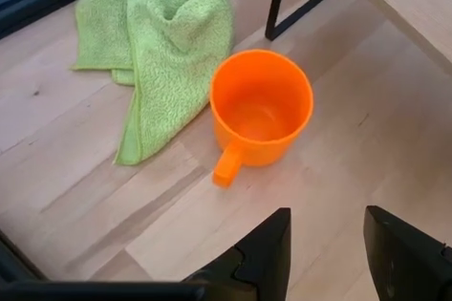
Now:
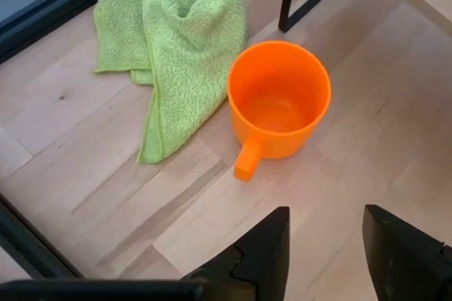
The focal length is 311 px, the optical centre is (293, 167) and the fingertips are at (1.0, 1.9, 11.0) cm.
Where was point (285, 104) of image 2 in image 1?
[267, 113]
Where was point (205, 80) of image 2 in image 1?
[189, 84]
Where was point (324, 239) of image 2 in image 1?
[302, 247]
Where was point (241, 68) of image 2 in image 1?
[224, 75]
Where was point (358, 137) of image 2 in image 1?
[339, 147]
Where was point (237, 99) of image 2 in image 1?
[219, 106]
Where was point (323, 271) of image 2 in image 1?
[301, 279]
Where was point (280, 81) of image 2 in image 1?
[263, 90]
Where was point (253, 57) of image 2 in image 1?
[237, 65]
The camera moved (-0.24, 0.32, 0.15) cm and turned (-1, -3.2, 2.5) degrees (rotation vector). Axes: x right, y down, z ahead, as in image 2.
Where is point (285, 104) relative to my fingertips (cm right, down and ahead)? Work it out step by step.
In image 1: (267, 113)
Lens distortion: small
Without the rotation = (267, 113) rotated by (1, 3.2, -2.5) degrees = (282, 108)
Disparity in y = 108 - 104 = 4 px, too small to triangulate
Depth by eye ≈ 33.6 cm
Right of the camera = (x - centre x) · depth / focal length = (285 - 293) · 33.6 / 311 = -0.9 cm
Down from the camera = (y - centre y) · depth / focal length = (104 - 167) · 33.6 / 311 = -6.8 cm
From the fingertips = (right, down, depth) - fingertips = (-0.9, -6.8, 33.6) - (1.0, 1.9, 11.0) = (-1.9, -8.7, 22.6) cm
Between the fingers? no
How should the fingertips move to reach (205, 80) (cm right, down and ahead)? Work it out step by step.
In image 1: (189, 84)
Lens distortion: small
Without the rotation = (189, 84) rotated by (1, 3.2, -2.5) degrees = (204, 84)
Disparity in y = 84 - 80 = 4 px, too small to triangulate
Depth by eye ≈ 32.8 cm
Right of the camera = (x - centre x) · depth / focal length = (205 - 293) · 32.8 / 311 = -9.3 cm
Down from the camera = (y - centre y) · depth / focal length = (80 - 167) · 32.8 / 311 = -9.2 cm
From the fingertips = (right, down, depth) - fingertips = (-9.3, -9.2, 32.8) - (1.0, 1.9, 11.0) = (-10.3, -11.1, 21.8) cm
Between the fingers? no
